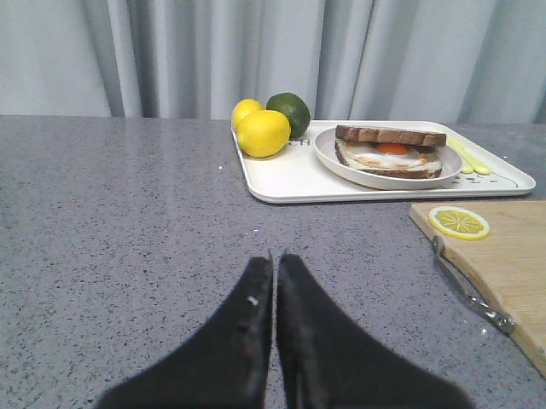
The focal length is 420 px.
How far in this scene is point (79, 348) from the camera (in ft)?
0.92

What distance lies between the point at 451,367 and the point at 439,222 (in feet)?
0.56

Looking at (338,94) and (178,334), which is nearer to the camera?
(178,334)

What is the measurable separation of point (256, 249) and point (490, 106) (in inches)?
26.88

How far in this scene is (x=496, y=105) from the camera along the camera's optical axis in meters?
0.85

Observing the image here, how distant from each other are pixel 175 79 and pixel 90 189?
0.31 meters

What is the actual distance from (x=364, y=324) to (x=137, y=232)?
22.7cm

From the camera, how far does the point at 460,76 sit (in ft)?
2.58

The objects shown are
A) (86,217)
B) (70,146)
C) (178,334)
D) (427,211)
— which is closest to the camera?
(178,334)

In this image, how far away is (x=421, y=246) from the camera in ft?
1.36

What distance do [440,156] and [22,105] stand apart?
0.65m

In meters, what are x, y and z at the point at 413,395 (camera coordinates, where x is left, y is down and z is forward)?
(-0.020, 0.029, 0.059)

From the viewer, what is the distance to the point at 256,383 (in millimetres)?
65

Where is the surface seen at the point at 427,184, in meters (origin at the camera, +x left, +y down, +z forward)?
(-0.186, -0.001, 0.508)

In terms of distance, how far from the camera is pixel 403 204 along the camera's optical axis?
49.8cm

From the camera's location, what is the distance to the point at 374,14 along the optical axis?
2.310ft

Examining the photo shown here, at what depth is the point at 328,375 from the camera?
6.3 centimetres

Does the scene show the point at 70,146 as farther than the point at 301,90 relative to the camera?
No

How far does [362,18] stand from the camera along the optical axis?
0.70m

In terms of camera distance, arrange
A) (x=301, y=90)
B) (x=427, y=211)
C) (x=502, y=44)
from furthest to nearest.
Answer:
(x=502, y=44) → (x=301, y=90) → (x=427, y=211)

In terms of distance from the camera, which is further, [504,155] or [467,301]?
[504,155]

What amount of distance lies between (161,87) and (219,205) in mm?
351

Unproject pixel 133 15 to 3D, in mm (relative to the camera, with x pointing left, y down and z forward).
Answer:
(221, -269, 666)
